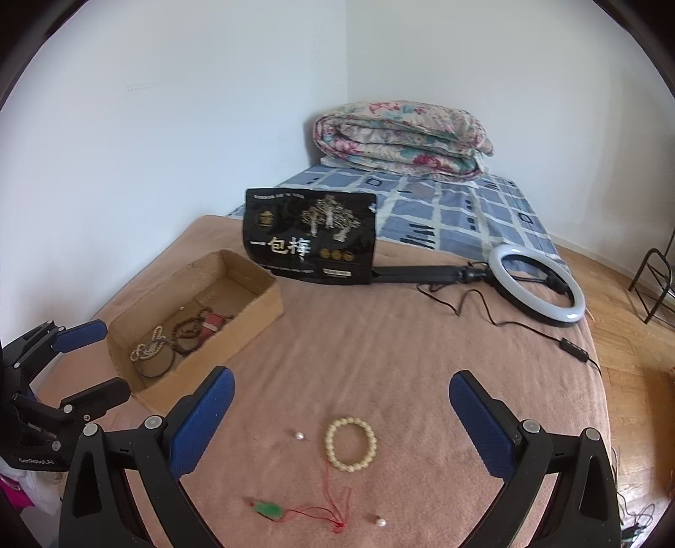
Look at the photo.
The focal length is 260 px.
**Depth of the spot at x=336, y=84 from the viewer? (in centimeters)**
105.1 cm from the camera.

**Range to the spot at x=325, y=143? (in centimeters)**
The camera is 96.8 cm from the spot at x=325, y=143.

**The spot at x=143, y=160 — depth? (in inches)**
Somewhere near 16.2 in.

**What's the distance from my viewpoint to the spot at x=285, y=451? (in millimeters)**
Close to 234 mm.

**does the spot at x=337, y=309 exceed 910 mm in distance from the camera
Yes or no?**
No.

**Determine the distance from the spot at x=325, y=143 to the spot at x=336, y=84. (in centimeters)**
Straight line: 47.8 cm.

